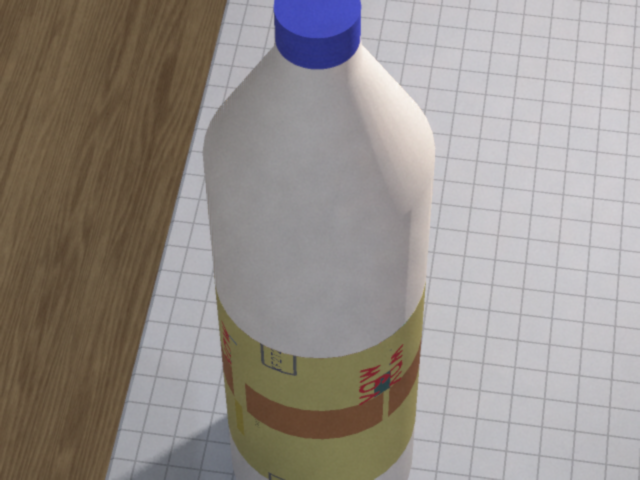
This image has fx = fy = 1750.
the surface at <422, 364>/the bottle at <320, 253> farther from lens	surface at <422, 364>
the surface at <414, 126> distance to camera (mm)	646
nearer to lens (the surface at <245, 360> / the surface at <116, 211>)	surface at <245, 360>
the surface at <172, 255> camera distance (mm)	918
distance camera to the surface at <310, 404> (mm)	727
